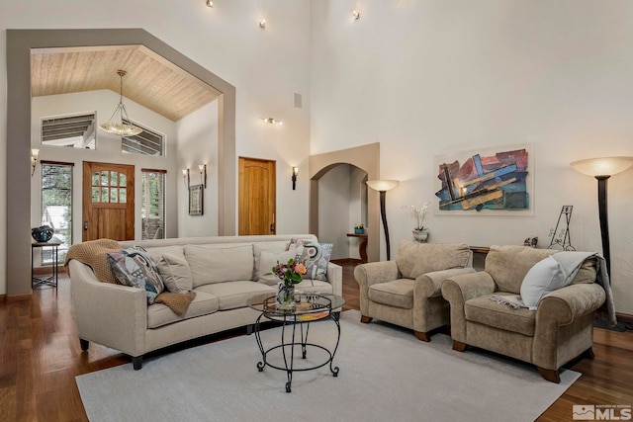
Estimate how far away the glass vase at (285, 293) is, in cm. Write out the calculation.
Endpoints: (283, 282), (283, 307)
Real size ~ 17.8 cm
Apparent size = 307 - 282 = 25 px
Focal length ~ 360 px
Distance from the camera = focal length * real size / apparent size = 360 * 17.8 / 25 = 256.3 cm
